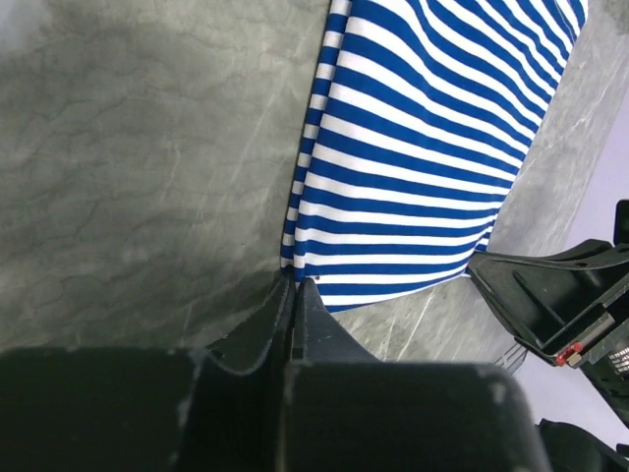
Is the camera more than 30 centimeters away from the point at (615, 156)?

yep

Is the camera more than 30 centimeters away from the point at (215, 168)?

nope

Is the camera more than 50 centimeters away from the point at (430, 227)?

nope

Is the camera more than 22 centimeters away from the point at (123, 322)?

nope

Is the camera more than 60 centimeters away from the point at (501, 164)?

nope

Is the camera more than 20 centimeters away from the point at (598, 316)?

yep

In this picture, how far from the camera is the point at (80, 265)? Answer in cm. Number only.

9.4

Could you tell me how far apart the point at (80, 265) and the point at (430, 227) really are? Answer in cm. Number only.

16.4

